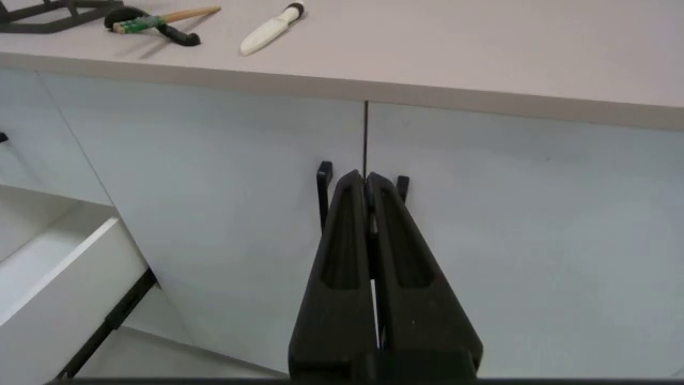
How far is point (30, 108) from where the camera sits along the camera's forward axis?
45.3 cm

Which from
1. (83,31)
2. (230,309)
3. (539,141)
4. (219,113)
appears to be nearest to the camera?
(539,141)

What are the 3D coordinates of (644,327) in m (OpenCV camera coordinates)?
(0.367, 0.161, 0.412)

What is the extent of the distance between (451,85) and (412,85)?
0.033 meters

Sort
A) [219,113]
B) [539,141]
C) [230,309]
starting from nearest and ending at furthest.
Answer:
[539,141] → [219,113] → [230,309]

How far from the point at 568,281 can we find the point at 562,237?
2.85 inches

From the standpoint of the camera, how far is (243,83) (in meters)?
0.329

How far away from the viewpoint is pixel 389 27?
0.447m

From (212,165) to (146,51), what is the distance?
141mm

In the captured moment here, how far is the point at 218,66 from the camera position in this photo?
336 millimetres

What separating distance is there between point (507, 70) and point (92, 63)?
41.7cm

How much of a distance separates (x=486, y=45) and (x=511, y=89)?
0.384ft

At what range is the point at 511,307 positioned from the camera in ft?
1.481

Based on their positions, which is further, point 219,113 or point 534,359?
point 534,359

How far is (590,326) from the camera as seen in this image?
43.5 centimetres

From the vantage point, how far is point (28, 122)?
0.473 meters

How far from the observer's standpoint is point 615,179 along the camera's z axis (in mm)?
308

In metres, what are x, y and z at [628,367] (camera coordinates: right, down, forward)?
(0.393, 0.236, 0.466)

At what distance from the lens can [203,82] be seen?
339mm

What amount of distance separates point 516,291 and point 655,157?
0.214 m

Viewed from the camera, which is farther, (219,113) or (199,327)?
(199,327)

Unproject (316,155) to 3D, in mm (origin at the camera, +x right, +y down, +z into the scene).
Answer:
(-24, -40, 375)
